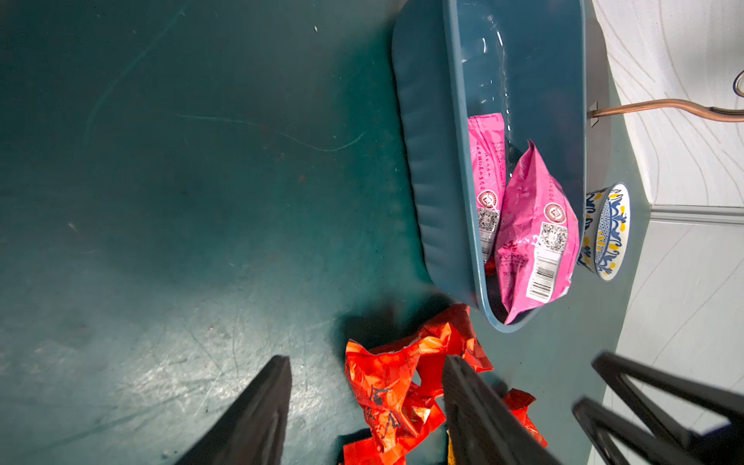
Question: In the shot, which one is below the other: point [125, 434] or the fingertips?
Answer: point [125, 434]

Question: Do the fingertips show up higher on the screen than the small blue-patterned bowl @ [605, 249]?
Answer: no

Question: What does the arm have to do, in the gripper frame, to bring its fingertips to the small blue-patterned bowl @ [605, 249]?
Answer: right by 33.5 cm / down by 10.4 cm / forward by 25.2 cm

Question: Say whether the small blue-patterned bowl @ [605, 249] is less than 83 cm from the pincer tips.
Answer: yes

